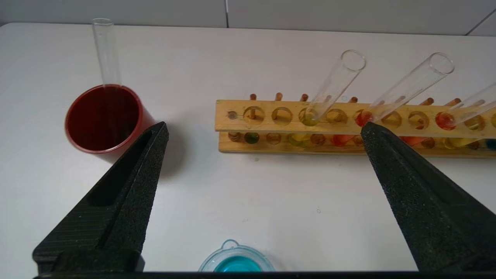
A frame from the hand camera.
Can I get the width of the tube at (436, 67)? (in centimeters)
1.9 centimeters
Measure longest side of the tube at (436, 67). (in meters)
0.106 meters
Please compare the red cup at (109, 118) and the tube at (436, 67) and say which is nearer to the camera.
the tube
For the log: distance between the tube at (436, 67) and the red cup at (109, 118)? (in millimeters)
346 millimeters
